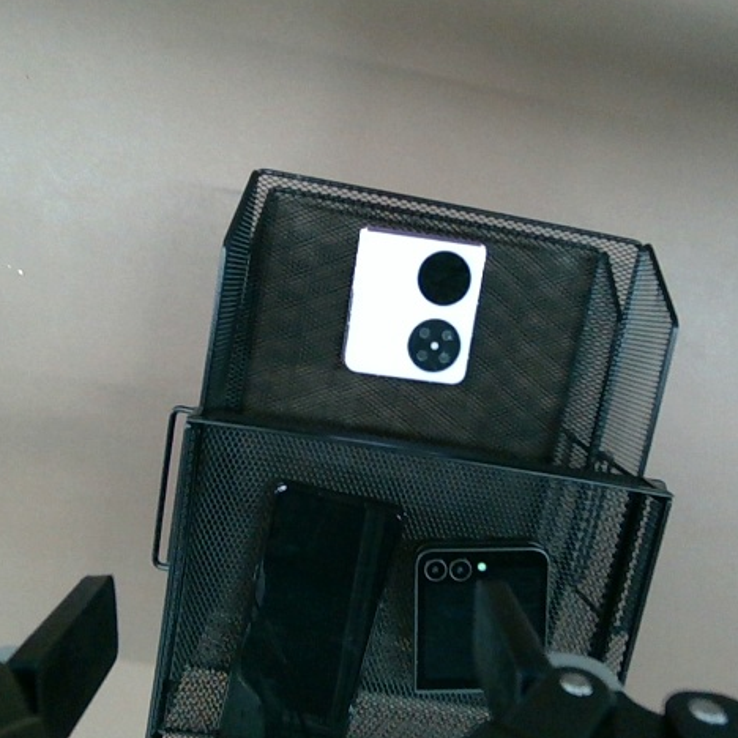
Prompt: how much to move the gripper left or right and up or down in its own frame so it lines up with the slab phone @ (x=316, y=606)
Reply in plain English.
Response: You'd move 0.1cm left and 8.3cm down.

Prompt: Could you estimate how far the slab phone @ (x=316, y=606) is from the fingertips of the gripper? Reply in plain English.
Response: It's 17.5cm.

